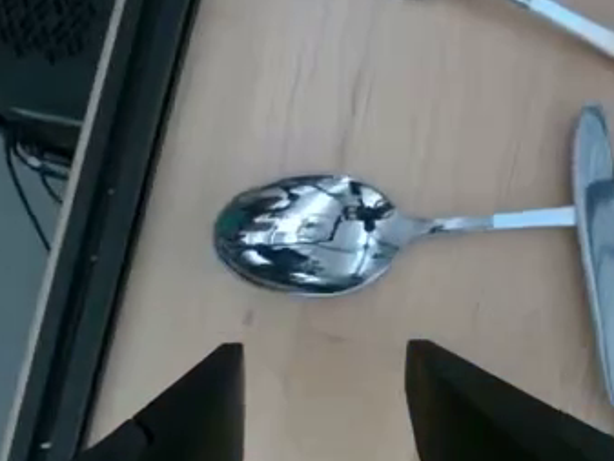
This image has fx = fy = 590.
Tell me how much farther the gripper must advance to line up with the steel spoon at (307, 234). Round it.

8 centimeters.

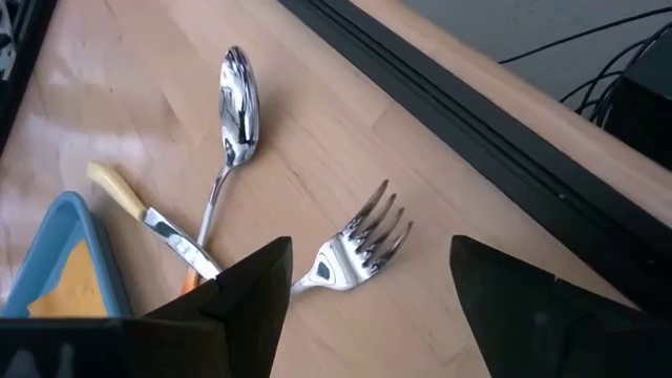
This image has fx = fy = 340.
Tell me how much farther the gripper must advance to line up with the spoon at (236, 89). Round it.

9 centimeters.

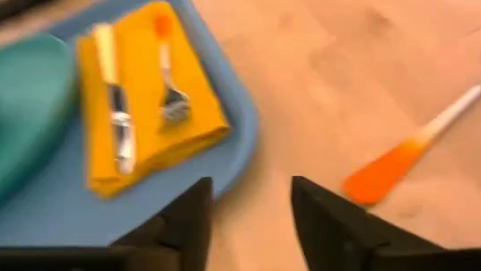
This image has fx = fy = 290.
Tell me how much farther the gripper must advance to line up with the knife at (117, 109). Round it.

16 centimeters.

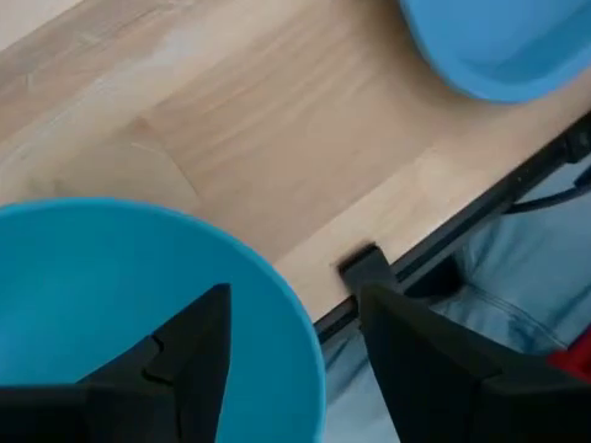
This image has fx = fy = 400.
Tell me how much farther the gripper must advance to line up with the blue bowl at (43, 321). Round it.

5 centimeters.

